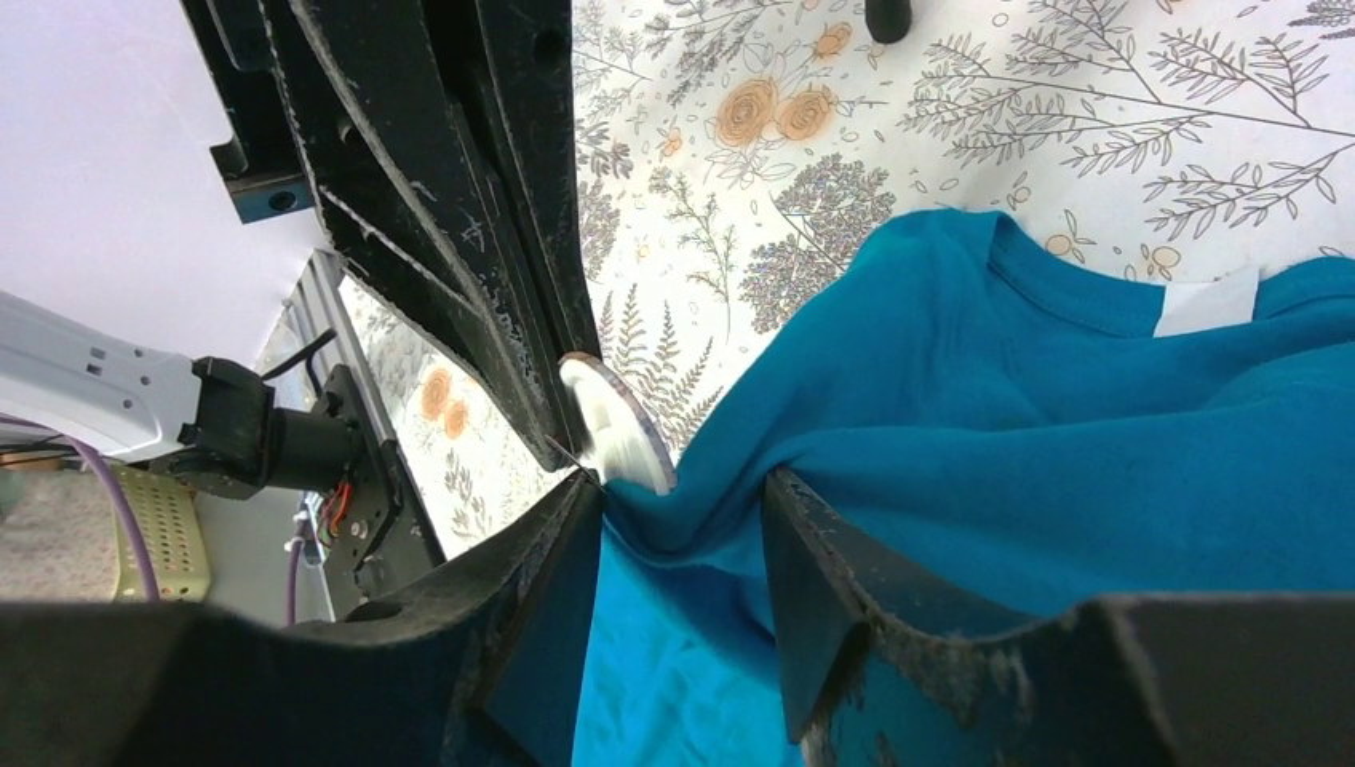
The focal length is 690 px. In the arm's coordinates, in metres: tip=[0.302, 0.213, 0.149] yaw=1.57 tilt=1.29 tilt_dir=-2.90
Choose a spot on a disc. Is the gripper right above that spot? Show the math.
Disc: at (628, 451)
Going straight down, the gripper lands at: (936, 537)
Error right in the picture ≈ 0.005 m, after correcting for the viewing angle (in raw pixels, the point is left of the landing spot)
Error up in the picture ≈ 0.001 m
Picture right, in the arm's axes = (cos(yaw), sin(yaw)) = (cos(1.57), sin(1.57)) = (0.001, 1.000)
Picture up, in the arm's axes = (-sin(yaw), cos(yaw)) = (-1.000, 0.001)
Move = error right * picture right + error up * picture up = 0.005 * (0.001, 1.000) + 0.001 * (-1.000, 0.001) = (-0.001, 0.005) m
New position = tip + move = (0.302, 0.213) + (-0.001, 0.005) = (0.301, 0.218) m
Distance to move = sqrt((-0.001)^2 + 0.005^2) = 0.005 m
Lined up (within 0.02 m)? 0.005 < 0.02, so yes
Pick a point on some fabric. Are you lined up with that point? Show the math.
Fabric: at (1074, 456)
Going straight down, the gripper lands at: (936, 537)
Error right in the picture ≈ 0.063 m
Error up in the picture ≈ 0.008 m
Picture right, in the arm's axes = (cos(yaw), sin(yaw)) = (cos(1.57), sin(1.57)) = (0.001, 1.000)
Picture up, in the arm's axes = (-sin(yaw), cos(yaw)) = (-1.000, 0.001)
Move = error right * picture right + error up * picture up = 0.063 * (0.001, 1.000) + 0.008 * (-1.000, 0.001) = (-0.008, 0.063) m
New position = tip + move = (0.302, 0.213) + (-0.008, 0.063) = (0.294, 0.276) m
Distance to move = sqrt((-0.008)^2 + 0.063^2) = 0.064 m
Lined up (within 0.02 m)? 0.064 >= 0.02, so no
